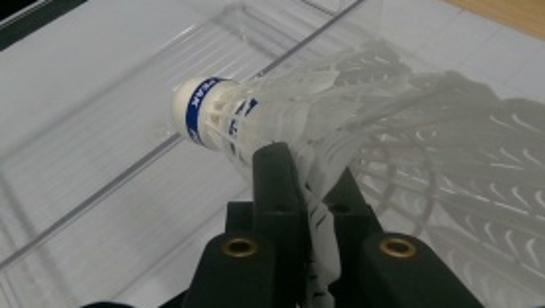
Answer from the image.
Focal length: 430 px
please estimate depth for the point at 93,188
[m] The camera sees the point at 93,188 at a depth of 0.267 metres.
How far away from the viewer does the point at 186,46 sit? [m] The estimated depth of the point at 186,46 from the camera is 0.342 metres.
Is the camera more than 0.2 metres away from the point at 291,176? No.
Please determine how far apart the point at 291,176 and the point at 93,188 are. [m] Going straight from the point at 291,176 to the point at 93,188 covers 0.207 metres.
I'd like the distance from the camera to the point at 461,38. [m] Judging by eye, the point at 461,38 is 0.305 metres from the camera.
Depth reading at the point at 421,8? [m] Along the camera's viewing axis, the point at 421,8 is 0.330 metres out.
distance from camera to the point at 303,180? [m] The point at 303,180 lies at roughly 0.099 metres from the camera.
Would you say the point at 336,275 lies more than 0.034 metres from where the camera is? Yes.
